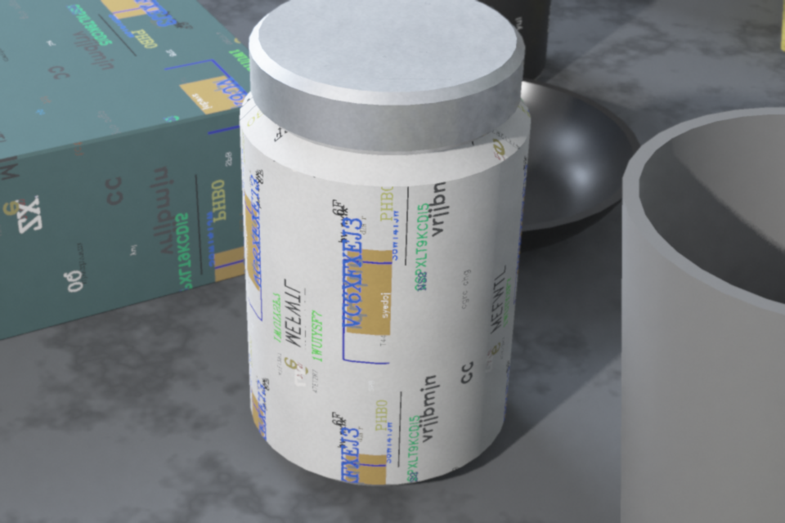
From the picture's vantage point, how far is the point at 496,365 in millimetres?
354

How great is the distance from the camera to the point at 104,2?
0.469 meters

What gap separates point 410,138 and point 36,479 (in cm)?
13.5

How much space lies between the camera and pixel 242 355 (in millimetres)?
407

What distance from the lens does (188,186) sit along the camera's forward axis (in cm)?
41.4

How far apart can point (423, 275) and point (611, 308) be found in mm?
123

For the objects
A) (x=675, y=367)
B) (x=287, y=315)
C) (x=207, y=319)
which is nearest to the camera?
(x=675, y=367)

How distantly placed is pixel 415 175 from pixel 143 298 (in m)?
0.143

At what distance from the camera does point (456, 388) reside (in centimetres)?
34.5

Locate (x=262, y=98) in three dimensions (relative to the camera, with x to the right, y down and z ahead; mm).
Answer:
(-28, -36, 317)

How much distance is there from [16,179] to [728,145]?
7.55 inches

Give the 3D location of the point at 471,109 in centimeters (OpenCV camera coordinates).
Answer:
(1.7, -3.2, 30.8)

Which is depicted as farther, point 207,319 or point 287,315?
point 207,319

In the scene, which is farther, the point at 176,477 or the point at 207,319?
the point at 207,319

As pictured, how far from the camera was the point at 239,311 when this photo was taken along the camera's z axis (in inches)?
16.71

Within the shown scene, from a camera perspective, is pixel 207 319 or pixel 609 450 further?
pixel 207 319

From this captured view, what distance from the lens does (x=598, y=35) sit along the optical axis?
0.594m

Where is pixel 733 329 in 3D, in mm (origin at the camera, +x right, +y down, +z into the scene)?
(57, 11, 243)

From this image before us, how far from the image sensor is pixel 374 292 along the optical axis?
323mm

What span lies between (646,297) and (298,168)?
0.089m

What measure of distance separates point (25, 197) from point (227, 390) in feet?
0.247

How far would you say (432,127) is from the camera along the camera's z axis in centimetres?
30.5

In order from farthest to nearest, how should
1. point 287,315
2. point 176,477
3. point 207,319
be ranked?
1. point 207,319
2. point 176,477
3. point 287,315
